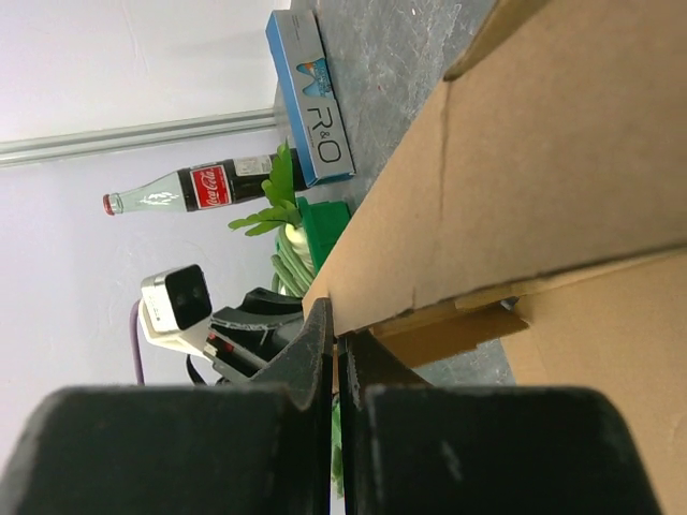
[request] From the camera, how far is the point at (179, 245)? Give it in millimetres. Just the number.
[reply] 744
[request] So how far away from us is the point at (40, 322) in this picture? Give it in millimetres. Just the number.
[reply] 669
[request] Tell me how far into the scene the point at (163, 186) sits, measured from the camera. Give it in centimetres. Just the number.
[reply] 55.8
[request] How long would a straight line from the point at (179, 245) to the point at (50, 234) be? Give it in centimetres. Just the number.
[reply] 20.7
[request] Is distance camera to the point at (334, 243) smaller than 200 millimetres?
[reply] no
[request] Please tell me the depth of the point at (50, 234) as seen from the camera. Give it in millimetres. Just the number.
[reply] 698
